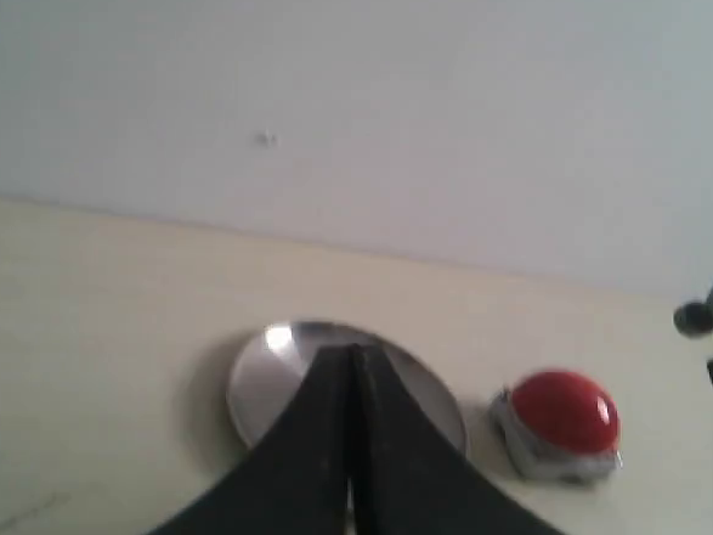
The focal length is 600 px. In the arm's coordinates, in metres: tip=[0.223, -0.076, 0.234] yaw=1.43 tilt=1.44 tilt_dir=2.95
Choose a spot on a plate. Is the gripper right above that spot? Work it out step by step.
Plate: pixel (266, 370)
Spot straight below the gripper: below the image
Offset right in the image ≈ 0.015 m
Offset up in the image ≈ 0.282 m
Image right, in the arm's axes = (cos(yaw), sin(yaw)) = (cos(1.43), sin(1.43)) = (0.140, 0.990)
Image up, in the arm's axes = (-sin(yaw), cos(yaw)) = (-0.990, 0.140)
Move = offset right × image right + offset up × image up = 0.015 × (0.140, 0.990) + 0.282 × (-0.990, 0.140) = (-0.277, 0.054) m
New position = tip + move = (0.223, -0.076) + (-0.277, 0.054) = (-0.054, -0.022) m
Distance to move = √((-0.277)² + 0.054²) = 0.282 m
Lined up (within 0.02 m)? 0.282 ≥ 0.02, so no
